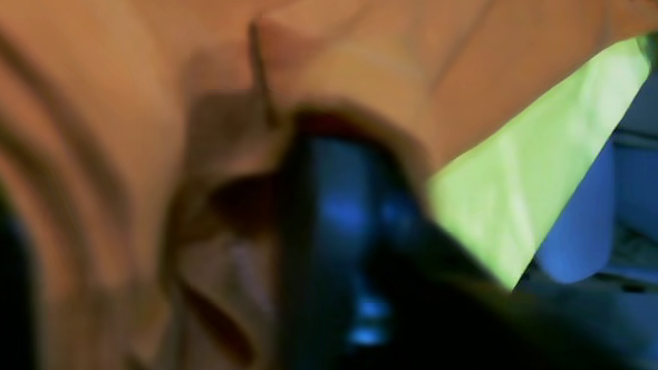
Which would the camera see as farther away: point <471, 185> or point <528, 177>?
Point <528, 177>

Which would the camera see as farther away: point <562, 70> or point <655, 184>?
Point <655, 184>

Which would the camera see as farther away: point <571, 90> or point <467, 9>?
Point <571, 90>

distance from point <471, 185> to point <480, 89>? [centimetres] A rough figure will do.
Around 4 cm

What's the camera depth reading for point <480, 89>? [centimetres] A rough figure will do.
Around 25 cm

Please give distance of point <562, 70> from point <655, 184>. [centimetres] A rough figure will do.
Around 142 cm

Please estimate how far point <528, 177> lies from point <571, 90>. [centimetres] A rough figure will do.
Around 8 cm

